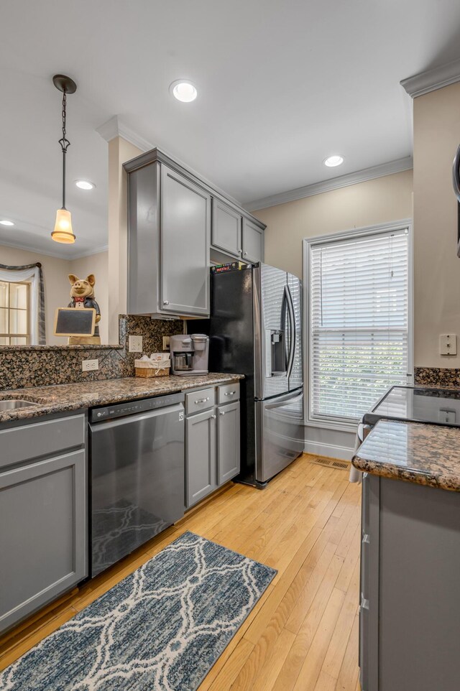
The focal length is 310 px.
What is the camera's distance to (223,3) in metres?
1.49

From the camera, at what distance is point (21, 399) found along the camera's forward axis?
1601 mm

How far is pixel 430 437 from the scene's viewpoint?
886 mm

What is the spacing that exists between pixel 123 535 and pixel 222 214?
2.62 meters

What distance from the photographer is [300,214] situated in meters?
3.29

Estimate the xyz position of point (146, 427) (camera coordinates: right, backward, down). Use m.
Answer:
(-0.46, -1.73, 0.45)

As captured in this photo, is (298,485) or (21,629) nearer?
(21,629)

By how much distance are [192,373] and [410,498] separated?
6.51 ft

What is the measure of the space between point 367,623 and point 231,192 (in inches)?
139

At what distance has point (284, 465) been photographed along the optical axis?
9.32ft

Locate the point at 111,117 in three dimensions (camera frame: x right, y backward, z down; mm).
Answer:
(-845, -2232, -1632)

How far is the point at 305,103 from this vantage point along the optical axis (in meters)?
2.12

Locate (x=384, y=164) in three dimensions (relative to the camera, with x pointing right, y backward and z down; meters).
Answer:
(1.38, -2.79, -1.62)

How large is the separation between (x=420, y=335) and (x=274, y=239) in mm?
2061

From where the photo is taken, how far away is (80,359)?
2.06 metres

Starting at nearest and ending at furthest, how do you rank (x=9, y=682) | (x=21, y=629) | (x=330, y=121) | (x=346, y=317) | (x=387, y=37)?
(x=9, y=682), (x=21, y=629), (x=387, y=37), (x=330, y=121), (x=346, y=317)

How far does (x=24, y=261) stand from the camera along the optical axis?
16.8 feet

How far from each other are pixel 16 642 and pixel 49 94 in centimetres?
293

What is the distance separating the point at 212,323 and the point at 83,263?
4.06 m

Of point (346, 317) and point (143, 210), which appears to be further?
point (346, 317)

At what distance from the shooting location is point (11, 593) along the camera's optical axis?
121cm

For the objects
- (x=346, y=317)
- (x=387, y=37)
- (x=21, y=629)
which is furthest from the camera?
(x=346, y=317)

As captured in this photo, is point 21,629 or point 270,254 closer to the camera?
point 21,629
